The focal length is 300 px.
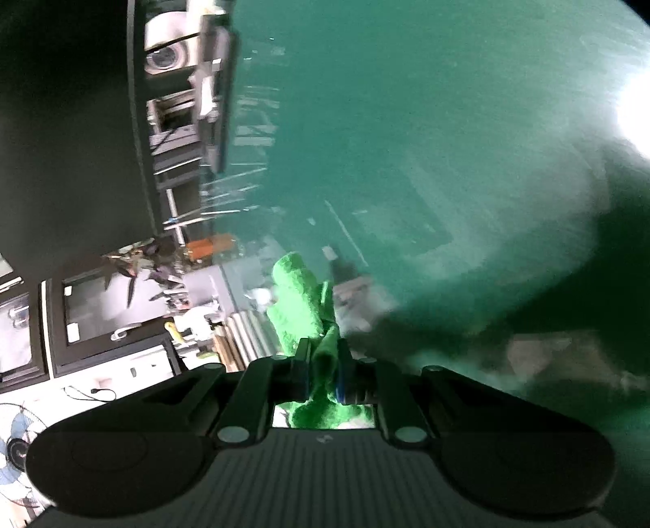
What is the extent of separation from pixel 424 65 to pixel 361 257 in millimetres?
116

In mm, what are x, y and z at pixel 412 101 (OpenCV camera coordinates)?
(40, -77, 114)

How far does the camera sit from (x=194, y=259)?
26.95 inches

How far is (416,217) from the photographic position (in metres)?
0.135

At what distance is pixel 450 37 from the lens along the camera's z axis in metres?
0.083

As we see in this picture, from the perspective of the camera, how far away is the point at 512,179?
0.087 metres

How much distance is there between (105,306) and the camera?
1.183m

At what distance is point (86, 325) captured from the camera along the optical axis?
1070 millimetres

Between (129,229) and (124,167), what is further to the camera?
(129,229)

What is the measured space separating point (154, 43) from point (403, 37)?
4.361 ft

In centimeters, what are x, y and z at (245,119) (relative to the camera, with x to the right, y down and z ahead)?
(-8.3, -17.1, 29.3)

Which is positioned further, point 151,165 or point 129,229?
point 129,229

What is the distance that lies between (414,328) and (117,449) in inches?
5.73

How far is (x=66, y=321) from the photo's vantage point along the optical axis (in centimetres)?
99.8

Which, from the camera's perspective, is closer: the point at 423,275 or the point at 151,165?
the point at 423,275

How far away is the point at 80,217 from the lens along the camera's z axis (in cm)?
36.8

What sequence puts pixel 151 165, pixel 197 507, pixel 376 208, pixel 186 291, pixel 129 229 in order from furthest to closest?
pixel 186 291 → pixel 129 229 → pixel 151 165 → pixel 376 208 → pixel 197 507

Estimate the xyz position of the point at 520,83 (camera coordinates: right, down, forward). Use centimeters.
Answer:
(6.7, -6.5, 7.0)

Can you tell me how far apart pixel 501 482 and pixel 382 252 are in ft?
0.449

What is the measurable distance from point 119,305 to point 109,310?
5.6cm

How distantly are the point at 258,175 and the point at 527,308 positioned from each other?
273mm

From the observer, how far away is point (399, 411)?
6.5 cm

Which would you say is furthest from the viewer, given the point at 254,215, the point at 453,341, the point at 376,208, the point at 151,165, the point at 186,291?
the point at 186,291
